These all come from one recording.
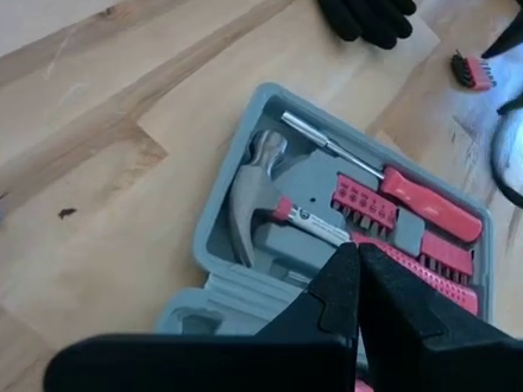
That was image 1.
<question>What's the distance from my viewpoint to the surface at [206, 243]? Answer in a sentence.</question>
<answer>Its depth is about 19.6 cm.</answer>
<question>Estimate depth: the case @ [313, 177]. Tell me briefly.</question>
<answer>Around 23.1 cm.</answer>
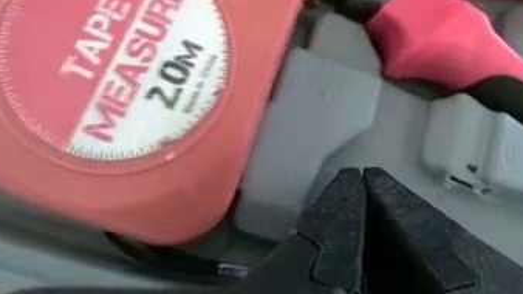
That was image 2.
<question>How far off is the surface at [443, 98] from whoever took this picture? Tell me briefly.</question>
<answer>Roughly 11.2 cm from the viewpoint.</answer>
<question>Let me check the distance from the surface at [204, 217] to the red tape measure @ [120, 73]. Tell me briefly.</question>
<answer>About 3.0 cm apart.</answer>
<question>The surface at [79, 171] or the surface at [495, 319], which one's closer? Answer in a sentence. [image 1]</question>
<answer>That would be the surface at [79, 171].</answer>
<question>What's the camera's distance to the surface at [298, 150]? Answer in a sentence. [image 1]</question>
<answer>That's 23.8 cm.</answer>
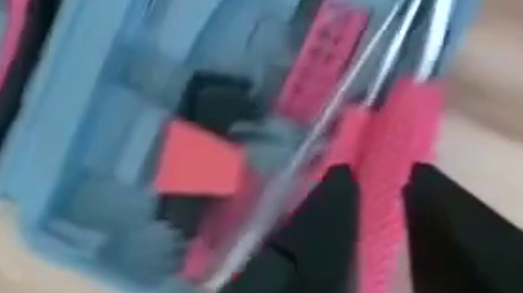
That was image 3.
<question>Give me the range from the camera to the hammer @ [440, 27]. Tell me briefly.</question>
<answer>Around 21.8 cm.</answer>
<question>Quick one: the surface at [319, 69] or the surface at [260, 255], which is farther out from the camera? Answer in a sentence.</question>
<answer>The surface at [319, 69] is more distant.</answer>
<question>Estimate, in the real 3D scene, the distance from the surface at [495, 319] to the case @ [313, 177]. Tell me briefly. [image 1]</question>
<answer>Approximately 19.1 cm.</answer>
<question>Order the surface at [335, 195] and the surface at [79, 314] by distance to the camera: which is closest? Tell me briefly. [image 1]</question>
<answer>Should be the surface at [79, 314].</answer>
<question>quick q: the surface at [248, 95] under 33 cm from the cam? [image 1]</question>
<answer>Yes.</answer>
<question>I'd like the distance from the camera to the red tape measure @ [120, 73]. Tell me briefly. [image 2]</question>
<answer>Approximately 9.2 cm.</answer>
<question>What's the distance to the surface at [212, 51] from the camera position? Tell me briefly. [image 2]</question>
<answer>9.5 cm.</answer>
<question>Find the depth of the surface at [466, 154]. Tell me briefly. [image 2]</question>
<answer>About 10.4 cm.</answer>
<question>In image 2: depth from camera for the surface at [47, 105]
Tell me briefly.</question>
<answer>Depth: 8.9 cm.</answer>
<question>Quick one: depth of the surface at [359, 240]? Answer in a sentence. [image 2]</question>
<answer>I'd estimate 7.3 cm.</answer>
